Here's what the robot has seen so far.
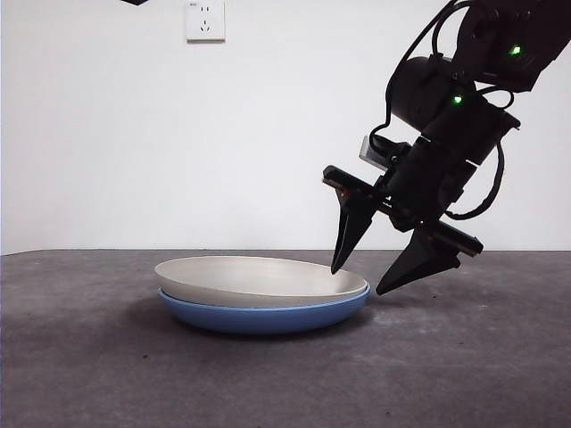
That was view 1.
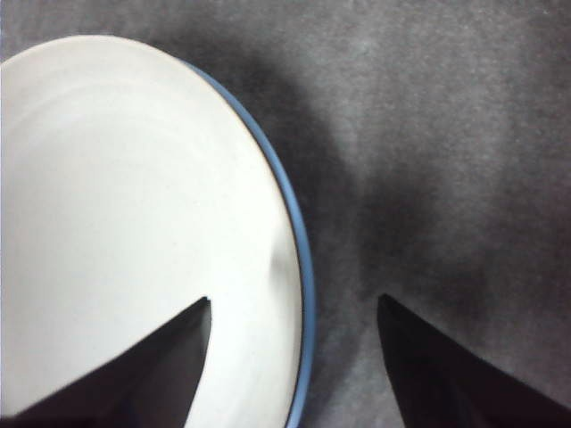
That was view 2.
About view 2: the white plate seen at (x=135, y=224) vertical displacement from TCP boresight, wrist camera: 0.4 cm up
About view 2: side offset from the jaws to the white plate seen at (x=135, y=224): 7.0 cm left
